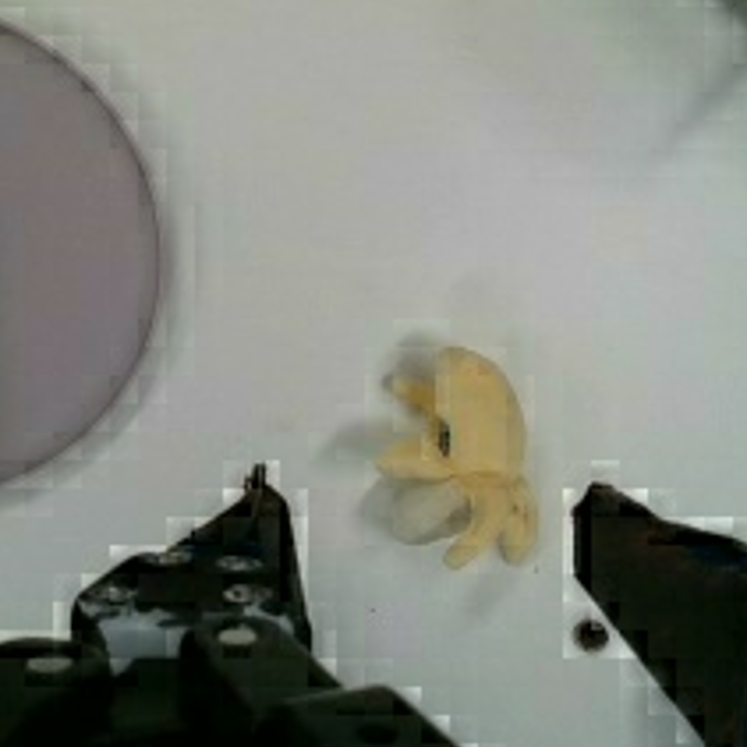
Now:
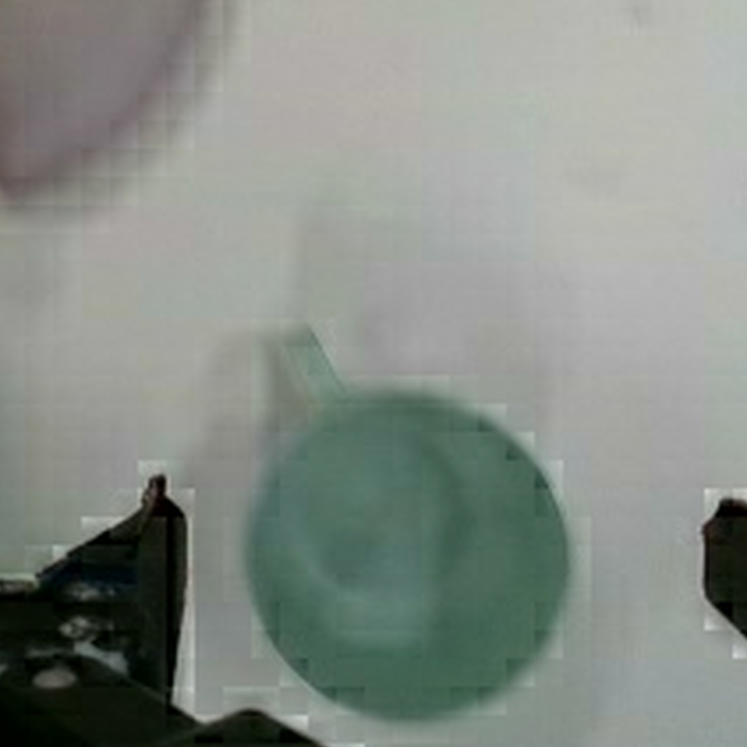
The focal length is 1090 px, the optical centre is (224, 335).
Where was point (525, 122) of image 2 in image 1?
out of view
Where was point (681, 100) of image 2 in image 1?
out of view
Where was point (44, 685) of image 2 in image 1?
on the gripper
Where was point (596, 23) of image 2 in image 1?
out of view
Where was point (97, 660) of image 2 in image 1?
on the gripper
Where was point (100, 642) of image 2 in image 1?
on the gripper
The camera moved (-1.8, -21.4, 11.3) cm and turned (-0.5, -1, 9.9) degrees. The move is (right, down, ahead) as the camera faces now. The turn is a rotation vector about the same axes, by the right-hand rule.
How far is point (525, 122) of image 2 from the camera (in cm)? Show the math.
Match in image 1: out of view, so can't triangulate
Depth by eye ≈ 46.1 cm
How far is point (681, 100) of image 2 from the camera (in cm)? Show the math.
Match in image 1: out of view, so can't triangulate
Depth by eye ≈ 46.0 cm
